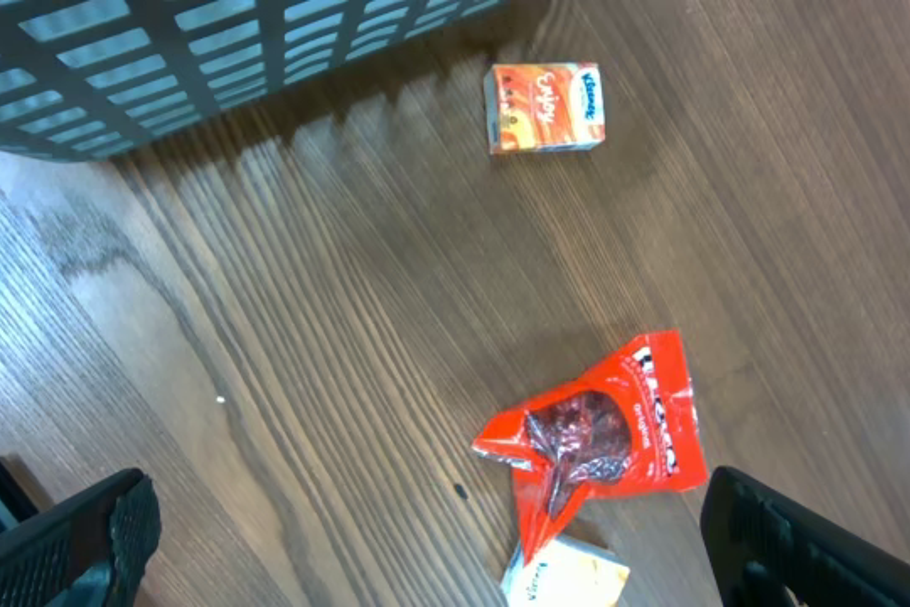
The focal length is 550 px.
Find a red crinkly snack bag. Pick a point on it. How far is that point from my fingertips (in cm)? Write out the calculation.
Where the fingertips would meet: pixel (423, 499), depth: about 9.5 cm
Red crinkly snack bag: pixel (600, 439), depth: about 34.2 cm
Forward = object depth - fingertip depth = 34.2 - 9.5 = 24.7 cm
Right of the fingertips: about 10.8 cm
Down from the fingertips: about 5.0 cm
Straight-line distance = sqrt(forward^2 + right^2 + down^2) = sqrt(24.7^2 + 10.8^2 + 5.0^2) = 27.4 cm
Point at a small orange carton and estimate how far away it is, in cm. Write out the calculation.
Location: (543, 95)
Edge pixels: (487, 109), (603, 105)
Apparent span = sqrt((603 - 487)^2 + (109 - 105)^2) = 116 px
Physical span: about 7.7 cm
Distance from the camera = focal length * physical span / apparent span = 550 * 7.7 / 116 = 36.5 cm
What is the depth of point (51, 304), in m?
0.316
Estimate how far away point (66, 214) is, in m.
0.317
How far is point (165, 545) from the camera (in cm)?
33.1
